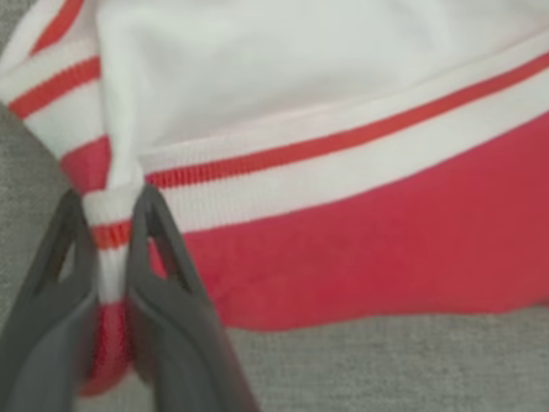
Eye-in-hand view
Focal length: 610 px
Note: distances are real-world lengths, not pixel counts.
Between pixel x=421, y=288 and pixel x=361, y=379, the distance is 3 centimeters.
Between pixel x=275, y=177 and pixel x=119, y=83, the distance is 4 centimeters.
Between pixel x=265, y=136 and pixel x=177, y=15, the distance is 3 centimeters.
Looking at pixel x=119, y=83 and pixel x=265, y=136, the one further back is pixel x=265, y=136.
